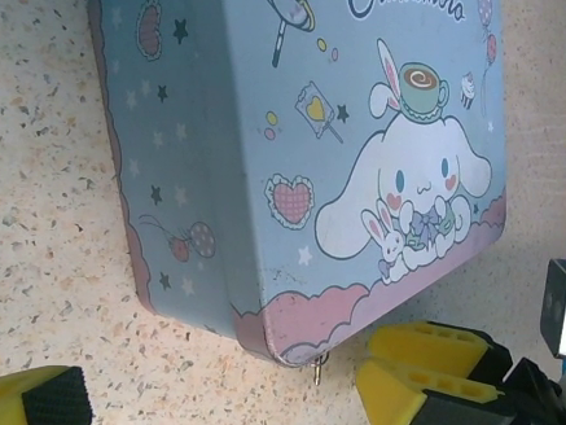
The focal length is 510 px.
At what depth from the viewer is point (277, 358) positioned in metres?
0.143

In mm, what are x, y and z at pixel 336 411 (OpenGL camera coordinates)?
(30, -112, -283)

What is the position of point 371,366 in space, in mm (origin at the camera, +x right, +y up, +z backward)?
(42, -73, -237)

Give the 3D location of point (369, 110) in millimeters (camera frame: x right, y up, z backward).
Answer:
(29, 34, -166)

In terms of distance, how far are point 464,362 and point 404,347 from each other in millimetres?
33

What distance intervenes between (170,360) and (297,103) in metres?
0.121

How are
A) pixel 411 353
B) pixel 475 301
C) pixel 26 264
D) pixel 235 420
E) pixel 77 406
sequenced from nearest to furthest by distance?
pixel 77 406, pixel 26 264, pixel 235 420, pixel 411 353, pixel 475 301

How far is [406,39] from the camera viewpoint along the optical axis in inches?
7.08

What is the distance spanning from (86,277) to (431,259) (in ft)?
0.428

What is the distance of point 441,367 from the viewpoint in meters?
0.271

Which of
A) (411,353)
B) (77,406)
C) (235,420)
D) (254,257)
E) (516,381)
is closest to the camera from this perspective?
(77,406)

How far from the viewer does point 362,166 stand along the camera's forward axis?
165 millimetres

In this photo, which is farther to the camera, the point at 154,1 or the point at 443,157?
the point at 443,157

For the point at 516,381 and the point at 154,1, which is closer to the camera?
the point at 154,1

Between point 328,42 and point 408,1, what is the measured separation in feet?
0.168

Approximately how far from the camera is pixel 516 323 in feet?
1.573

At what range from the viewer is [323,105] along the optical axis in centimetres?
14.9

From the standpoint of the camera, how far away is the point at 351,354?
29.0 centimetres

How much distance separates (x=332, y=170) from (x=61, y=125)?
0.301 feet

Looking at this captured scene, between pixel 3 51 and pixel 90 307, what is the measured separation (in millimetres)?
87

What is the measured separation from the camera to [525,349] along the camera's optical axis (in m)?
0.501

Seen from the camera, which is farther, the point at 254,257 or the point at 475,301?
the point at 475,301

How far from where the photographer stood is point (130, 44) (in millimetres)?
161
